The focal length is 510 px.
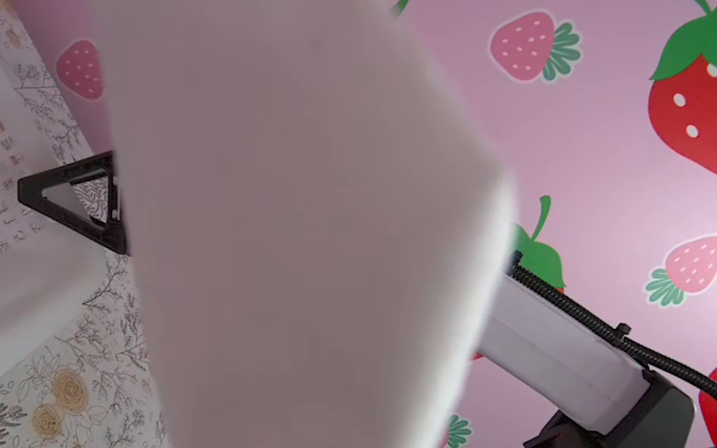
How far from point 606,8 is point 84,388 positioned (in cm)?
64.3

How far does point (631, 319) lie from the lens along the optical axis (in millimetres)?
683

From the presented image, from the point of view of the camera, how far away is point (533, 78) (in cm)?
64.0

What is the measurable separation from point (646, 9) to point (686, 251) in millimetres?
260

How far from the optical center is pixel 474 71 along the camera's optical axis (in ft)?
2.10

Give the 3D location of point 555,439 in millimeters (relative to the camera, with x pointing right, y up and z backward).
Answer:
(139, -144, -359)

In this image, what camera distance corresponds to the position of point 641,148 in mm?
645

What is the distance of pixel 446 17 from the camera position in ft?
2.08

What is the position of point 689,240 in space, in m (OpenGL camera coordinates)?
(0.390, -0.025, -0.661)

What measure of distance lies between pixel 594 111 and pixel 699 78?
105mm

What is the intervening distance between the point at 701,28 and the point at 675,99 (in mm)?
65

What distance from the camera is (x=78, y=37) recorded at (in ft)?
2.14

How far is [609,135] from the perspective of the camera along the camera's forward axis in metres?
0.65

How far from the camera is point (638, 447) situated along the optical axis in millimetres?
332

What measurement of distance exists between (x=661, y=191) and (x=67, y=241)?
63.5 centimetres

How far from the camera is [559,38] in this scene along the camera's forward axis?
0.63 metres

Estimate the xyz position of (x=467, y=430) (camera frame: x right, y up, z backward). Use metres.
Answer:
(0.156, -0.280, -0.720)
